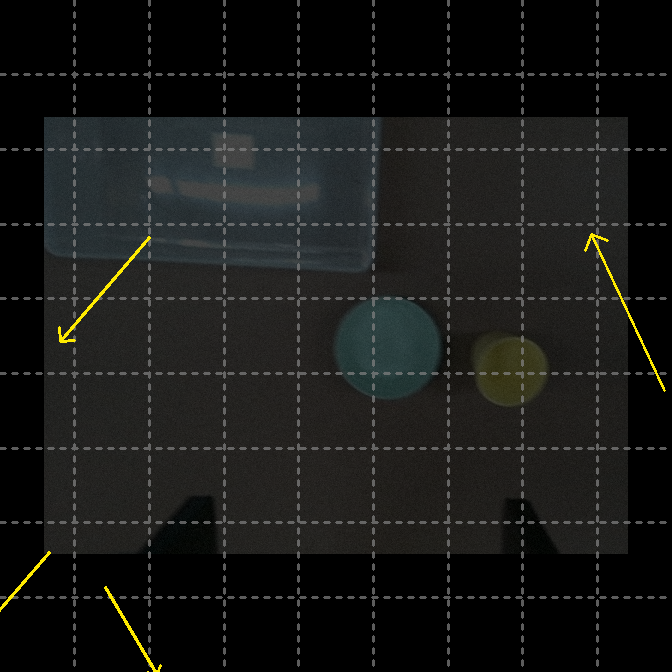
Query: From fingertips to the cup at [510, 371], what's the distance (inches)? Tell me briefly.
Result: The separation between the fingertips and the cup at [510, 371] measures 16.7 inches.
